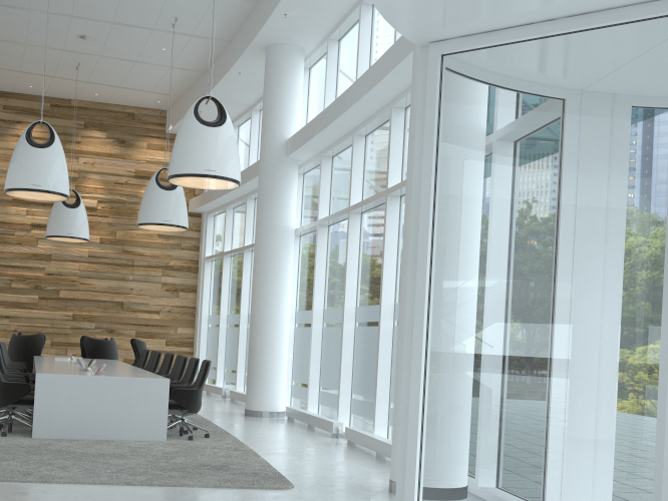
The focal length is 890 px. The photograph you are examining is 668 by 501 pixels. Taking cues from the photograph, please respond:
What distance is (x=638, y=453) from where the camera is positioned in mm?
4606

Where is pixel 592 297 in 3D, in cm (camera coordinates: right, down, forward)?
(139, 25, 486)

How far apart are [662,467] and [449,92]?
3.37 m

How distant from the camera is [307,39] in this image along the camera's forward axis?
14.7 metres

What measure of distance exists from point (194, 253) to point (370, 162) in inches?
398

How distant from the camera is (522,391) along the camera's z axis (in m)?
5.02

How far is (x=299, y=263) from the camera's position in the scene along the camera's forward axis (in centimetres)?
1553

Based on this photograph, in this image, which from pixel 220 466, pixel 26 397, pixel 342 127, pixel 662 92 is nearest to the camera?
pixel 662 92

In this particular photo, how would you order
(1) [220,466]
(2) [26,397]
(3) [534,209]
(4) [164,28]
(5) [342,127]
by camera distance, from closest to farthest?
(3) [534,209] < (1) [220,466] < (2) [26,397] < (5) [342,127] < (4) [164,28]

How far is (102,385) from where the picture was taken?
9920mm

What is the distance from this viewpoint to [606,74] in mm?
4977

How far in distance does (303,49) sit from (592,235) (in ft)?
35.8

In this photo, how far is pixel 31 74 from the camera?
1928 cm

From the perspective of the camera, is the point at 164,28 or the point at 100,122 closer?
the point at 164,28

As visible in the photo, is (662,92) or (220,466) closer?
(662,92)

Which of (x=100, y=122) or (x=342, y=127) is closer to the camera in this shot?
(x=342, y=127)

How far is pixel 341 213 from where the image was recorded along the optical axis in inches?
510

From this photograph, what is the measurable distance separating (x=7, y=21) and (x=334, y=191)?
22.9ft

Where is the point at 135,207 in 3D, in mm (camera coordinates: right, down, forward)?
(-4760, -1022, 21343)

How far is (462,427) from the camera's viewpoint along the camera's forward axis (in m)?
5.20

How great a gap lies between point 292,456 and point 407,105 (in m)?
4.50

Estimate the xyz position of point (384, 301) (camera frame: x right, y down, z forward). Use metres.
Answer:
(0.62, 0.62, 10.93)

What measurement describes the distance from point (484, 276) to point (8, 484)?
4114 mm
